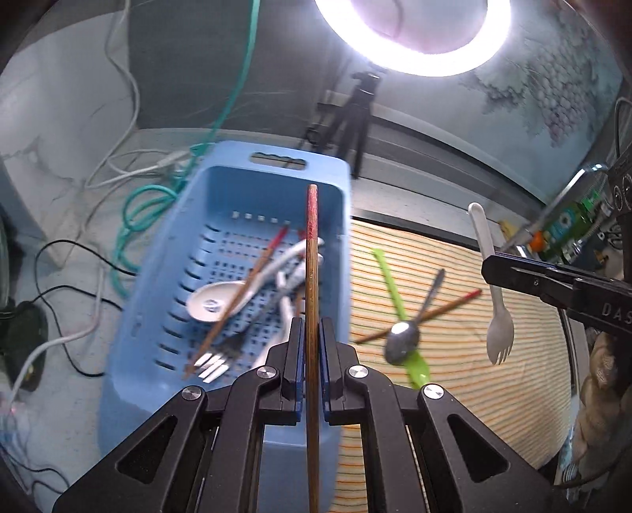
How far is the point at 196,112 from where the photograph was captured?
1.131 feet

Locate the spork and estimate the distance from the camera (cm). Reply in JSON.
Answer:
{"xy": [500, 329], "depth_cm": 12.6}

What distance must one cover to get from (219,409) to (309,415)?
2.04 inches

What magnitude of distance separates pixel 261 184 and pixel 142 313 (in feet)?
0.645

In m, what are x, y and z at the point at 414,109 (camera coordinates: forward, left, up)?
(0.370, -0.200, 0.296)

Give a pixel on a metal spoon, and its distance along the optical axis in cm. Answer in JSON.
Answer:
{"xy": [407, 336], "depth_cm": 23.3}

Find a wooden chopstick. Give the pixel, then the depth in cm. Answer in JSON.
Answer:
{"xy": [312, 300], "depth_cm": 12.6}

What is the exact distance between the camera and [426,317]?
0.257m

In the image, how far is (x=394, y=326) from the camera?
0.791 ft

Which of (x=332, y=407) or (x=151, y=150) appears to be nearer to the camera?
(x=332, y=407)

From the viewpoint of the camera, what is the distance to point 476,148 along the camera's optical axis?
0.410 m

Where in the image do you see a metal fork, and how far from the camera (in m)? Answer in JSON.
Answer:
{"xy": [215, 362], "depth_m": 0.213}

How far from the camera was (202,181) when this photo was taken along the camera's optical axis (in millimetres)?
256

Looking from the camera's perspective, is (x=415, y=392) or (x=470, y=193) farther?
(x=470, y=193)

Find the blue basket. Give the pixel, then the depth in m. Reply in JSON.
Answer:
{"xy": [165, 315], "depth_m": 0.209}

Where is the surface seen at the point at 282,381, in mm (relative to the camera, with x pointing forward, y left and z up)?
(78, 10, -42)

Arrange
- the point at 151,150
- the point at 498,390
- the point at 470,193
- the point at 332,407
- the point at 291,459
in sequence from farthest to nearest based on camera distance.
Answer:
the point at 470,193, the point at 151,150, the point at 498,390, the point at 291,459, the point at 332,407

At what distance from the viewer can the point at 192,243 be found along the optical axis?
0.257 meters

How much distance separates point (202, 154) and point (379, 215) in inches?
11.76

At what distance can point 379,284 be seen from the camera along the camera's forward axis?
27.0 cm

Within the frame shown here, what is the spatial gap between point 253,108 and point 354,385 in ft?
1.399

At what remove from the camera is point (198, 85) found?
30.1 cm

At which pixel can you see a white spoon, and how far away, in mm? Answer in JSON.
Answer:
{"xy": [213, 301], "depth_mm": 233}
